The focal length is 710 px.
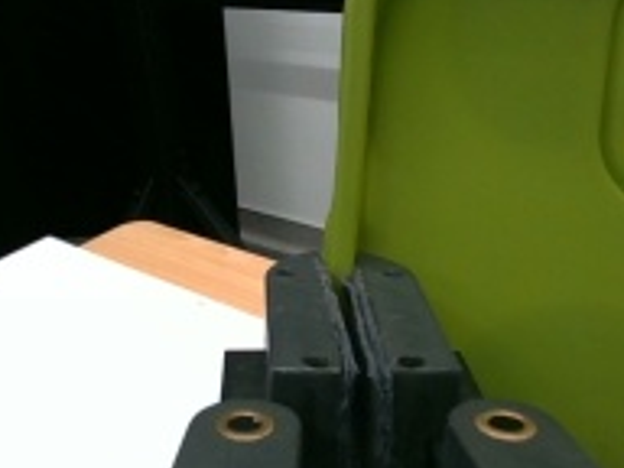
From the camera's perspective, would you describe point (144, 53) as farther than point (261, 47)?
No

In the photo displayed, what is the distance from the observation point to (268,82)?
172.5 cm

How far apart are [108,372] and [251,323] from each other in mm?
100

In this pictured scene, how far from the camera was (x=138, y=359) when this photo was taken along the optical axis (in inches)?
17.66

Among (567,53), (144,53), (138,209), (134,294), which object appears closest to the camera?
(567,53)

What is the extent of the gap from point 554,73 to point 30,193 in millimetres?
1445

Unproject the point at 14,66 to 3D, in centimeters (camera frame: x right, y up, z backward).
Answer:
(-57.4, 32.2, -134.7)

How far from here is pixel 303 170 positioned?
176.5 cm

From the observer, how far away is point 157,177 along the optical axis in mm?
1594

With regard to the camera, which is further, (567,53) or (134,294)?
(134,294)

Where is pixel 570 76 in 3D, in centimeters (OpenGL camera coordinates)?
(4.4, 2.7, -12.3)

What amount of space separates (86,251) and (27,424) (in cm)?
21.7

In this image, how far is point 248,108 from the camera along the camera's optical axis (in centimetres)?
179.2

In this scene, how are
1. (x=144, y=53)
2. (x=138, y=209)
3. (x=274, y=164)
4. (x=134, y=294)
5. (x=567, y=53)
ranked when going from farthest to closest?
(x=274, y=164) > (x=138, y=209) > (x=144, y=53) > (x=134, y=294) > (x=567, y=53)

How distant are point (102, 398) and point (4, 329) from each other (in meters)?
0.123

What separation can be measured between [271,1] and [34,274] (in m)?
0.856

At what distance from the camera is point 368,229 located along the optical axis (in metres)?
0.130

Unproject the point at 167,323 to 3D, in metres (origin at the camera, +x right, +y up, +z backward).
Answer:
(-0.100, -0.062, -0.484)

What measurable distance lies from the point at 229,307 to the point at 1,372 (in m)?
0.157

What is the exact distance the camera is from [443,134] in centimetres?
12.6

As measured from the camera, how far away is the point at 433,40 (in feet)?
0.396

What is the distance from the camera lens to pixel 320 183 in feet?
5.738

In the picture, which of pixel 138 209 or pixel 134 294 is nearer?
pixel 134 294
